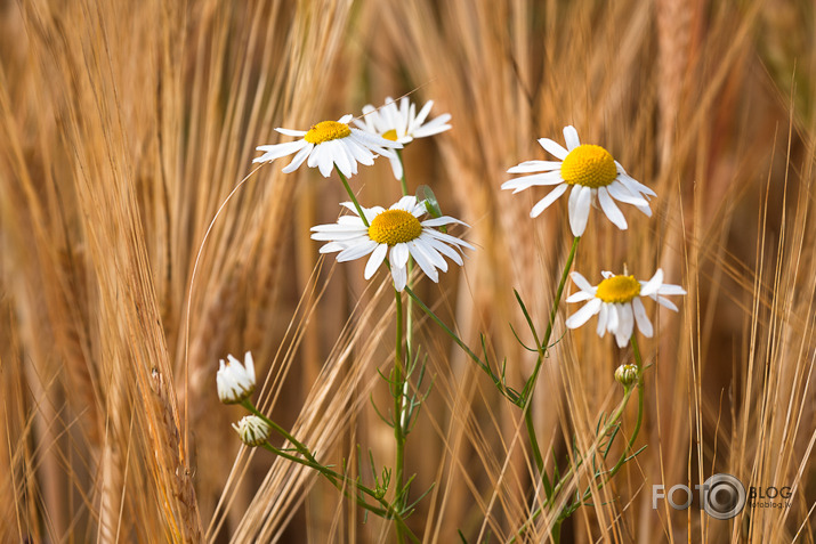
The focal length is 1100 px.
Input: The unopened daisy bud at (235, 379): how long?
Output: It's 0.5 inches long.
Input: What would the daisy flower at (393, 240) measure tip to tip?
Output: I make the daisy flower at (393, 240) about 1.4 inches.
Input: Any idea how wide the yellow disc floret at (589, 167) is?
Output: It measures about 0.5 inches.
